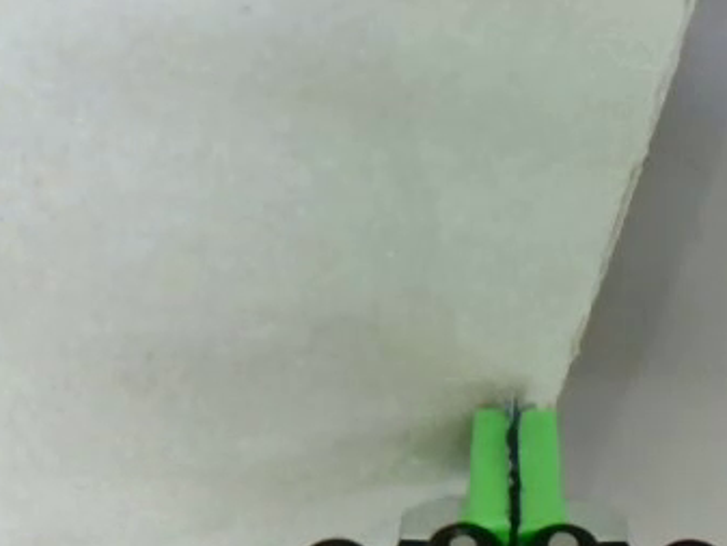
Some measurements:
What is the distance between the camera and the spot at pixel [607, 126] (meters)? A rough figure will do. Somewhere near 0.11 m.
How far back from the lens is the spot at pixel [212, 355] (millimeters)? About 125 mm.
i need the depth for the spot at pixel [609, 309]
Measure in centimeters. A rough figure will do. The camera is 19 cm from the spot at pixel [609, 309].
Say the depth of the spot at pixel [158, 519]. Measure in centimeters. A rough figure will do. Roughly 14 cm from the viewpoint.
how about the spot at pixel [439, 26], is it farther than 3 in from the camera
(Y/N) Y.
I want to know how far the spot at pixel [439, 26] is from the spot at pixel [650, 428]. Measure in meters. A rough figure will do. Straight line: 0.14 m.
